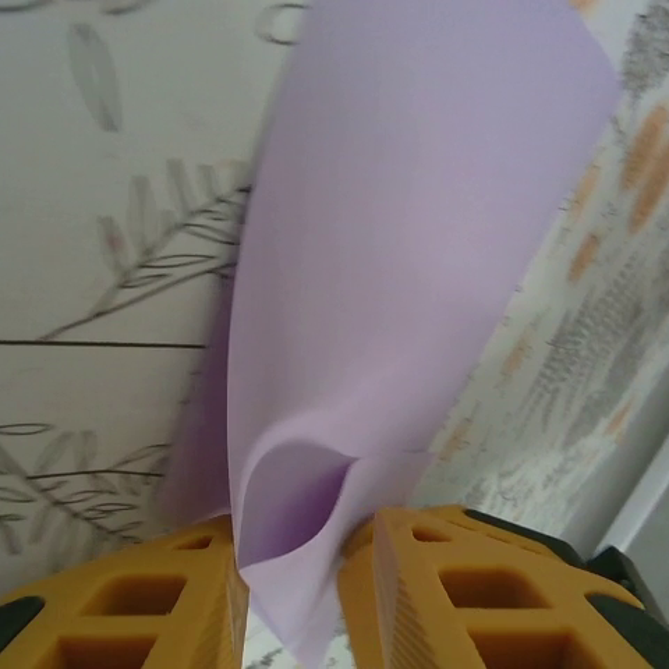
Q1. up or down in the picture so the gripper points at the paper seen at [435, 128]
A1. up

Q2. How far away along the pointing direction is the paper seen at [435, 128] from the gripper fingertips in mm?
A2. 31

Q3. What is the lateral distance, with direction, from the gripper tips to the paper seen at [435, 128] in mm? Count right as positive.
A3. +21

